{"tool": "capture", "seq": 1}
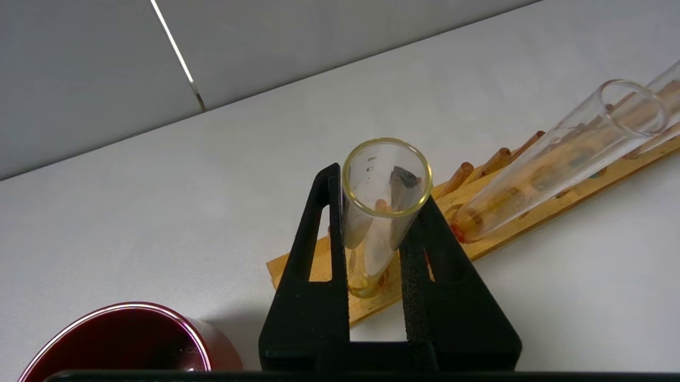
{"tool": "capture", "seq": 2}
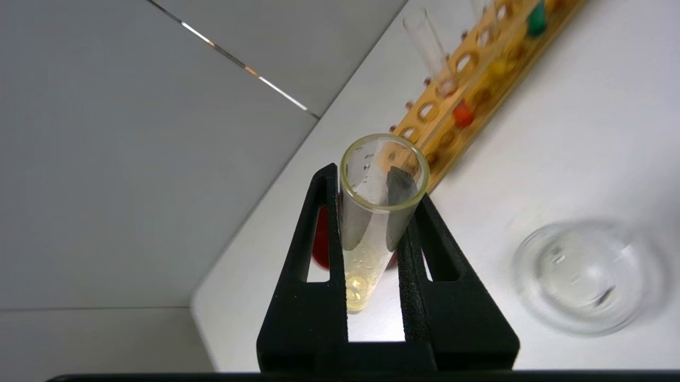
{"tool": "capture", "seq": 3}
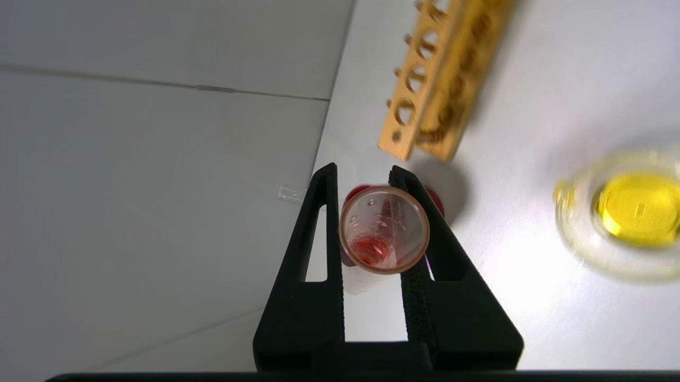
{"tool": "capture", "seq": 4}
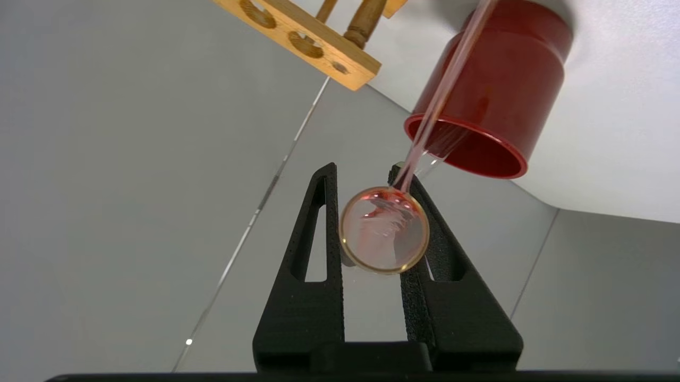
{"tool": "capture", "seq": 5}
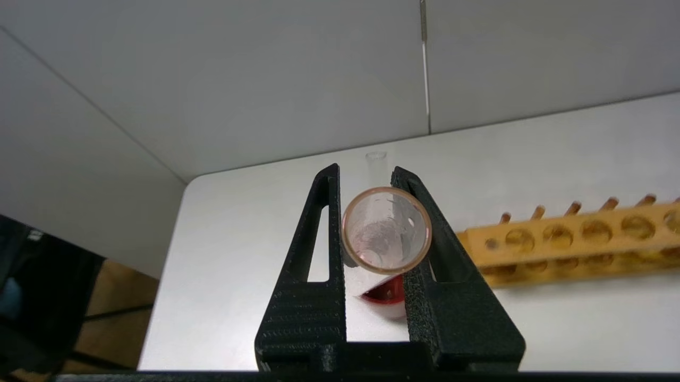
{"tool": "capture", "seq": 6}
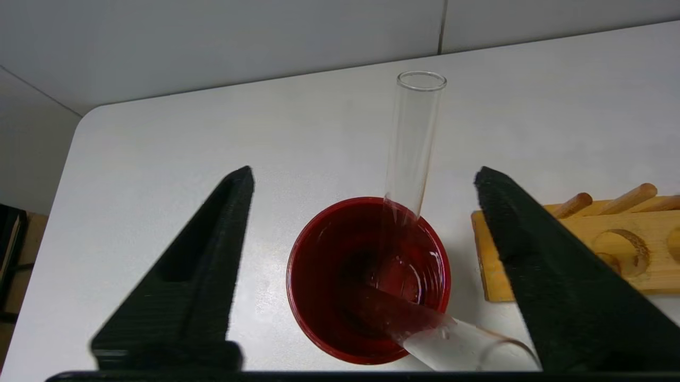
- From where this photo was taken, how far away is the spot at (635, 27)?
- Approx. 29.0cm
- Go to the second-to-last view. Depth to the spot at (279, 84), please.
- Approx. 40.8cm
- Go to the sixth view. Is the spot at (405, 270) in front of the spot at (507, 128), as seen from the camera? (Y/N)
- Y
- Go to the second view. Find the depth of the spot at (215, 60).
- Approx. 39.3cm
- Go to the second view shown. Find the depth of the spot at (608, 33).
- Approx. 34.3cm
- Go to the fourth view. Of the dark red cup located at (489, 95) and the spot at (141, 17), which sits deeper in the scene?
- The spot at (141, 17)
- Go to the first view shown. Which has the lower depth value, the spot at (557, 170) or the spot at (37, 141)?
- The spot at (557, 170)
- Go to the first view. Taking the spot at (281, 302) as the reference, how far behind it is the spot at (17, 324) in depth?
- Approx. 15.5cm
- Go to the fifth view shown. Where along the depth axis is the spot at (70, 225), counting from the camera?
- Approx. 71.8cm
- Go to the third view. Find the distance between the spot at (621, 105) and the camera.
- Approx. 26.2cm
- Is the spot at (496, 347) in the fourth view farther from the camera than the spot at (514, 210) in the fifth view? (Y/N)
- N
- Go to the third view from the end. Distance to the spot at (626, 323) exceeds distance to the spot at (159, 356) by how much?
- Approx. 22.8cm
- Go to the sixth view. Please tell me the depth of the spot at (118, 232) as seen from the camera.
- Approx. 31.7cm
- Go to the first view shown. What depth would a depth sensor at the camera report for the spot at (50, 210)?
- Approx. 26.7cm
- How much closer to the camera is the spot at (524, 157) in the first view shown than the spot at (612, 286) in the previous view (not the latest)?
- 20.8cm
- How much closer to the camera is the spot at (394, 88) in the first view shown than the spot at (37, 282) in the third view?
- 6.1cm
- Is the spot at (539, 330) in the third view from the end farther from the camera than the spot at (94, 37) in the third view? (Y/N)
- Y
